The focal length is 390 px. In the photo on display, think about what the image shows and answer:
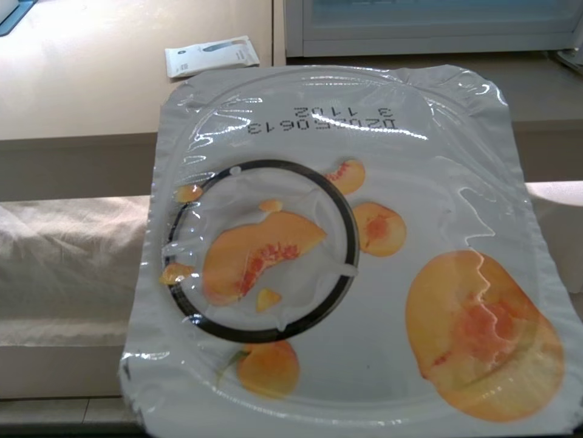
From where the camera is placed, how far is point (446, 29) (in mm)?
494

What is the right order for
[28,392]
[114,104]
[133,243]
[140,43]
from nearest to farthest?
[114,104] < [140,43] < [133,243] < [28,392]

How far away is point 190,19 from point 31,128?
33.0 centimetres

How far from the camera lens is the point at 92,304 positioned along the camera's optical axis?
80.2 centimetres

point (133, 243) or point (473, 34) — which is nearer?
point (473, 34)

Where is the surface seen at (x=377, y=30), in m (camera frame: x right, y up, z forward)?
(0.105, 0.232, 0.492)

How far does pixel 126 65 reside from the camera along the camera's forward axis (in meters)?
0.543

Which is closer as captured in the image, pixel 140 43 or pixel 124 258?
pixel 140 43

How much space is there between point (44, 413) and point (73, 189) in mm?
888

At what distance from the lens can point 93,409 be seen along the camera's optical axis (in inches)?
41.81

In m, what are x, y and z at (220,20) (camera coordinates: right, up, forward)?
(-0.116, 0.320, 0.639)

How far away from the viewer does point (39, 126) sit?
0.448 meters

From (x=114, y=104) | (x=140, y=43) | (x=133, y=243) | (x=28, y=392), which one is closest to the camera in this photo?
(x=114, y=104)

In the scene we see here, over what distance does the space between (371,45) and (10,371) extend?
1.053m

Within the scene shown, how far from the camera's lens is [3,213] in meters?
0.773

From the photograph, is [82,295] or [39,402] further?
[39,402]

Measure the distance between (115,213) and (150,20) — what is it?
0.358m

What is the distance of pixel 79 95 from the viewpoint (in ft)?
1.613

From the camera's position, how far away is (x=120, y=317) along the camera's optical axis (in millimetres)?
806

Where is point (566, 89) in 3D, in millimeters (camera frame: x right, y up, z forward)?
(321, 151, 475)

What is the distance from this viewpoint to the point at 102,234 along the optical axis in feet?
2.465

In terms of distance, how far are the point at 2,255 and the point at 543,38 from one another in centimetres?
97.2

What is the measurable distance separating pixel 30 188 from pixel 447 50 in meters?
0.554
